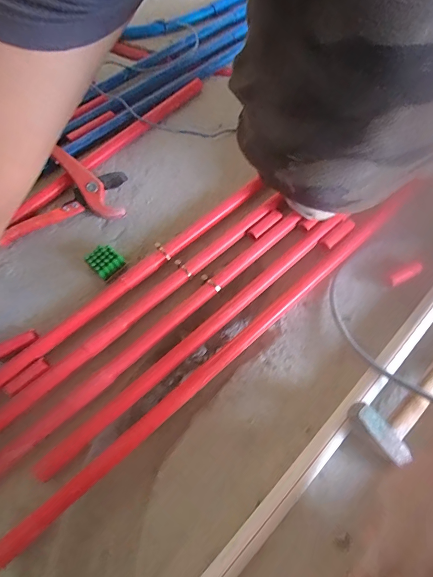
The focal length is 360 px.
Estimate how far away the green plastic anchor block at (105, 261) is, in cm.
49.1
